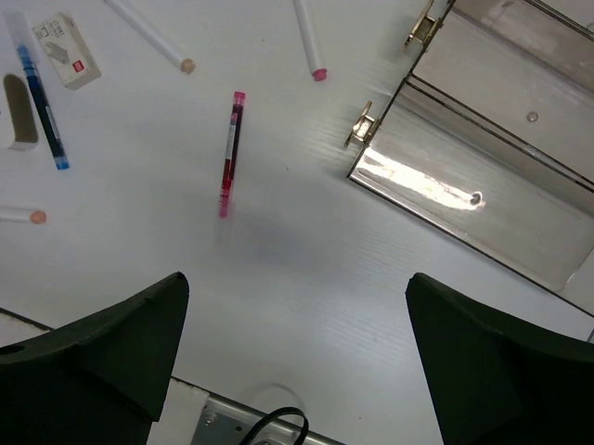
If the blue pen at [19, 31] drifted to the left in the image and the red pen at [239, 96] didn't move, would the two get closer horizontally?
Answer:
no
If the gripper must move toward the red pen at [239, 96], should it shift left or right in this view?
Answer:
left
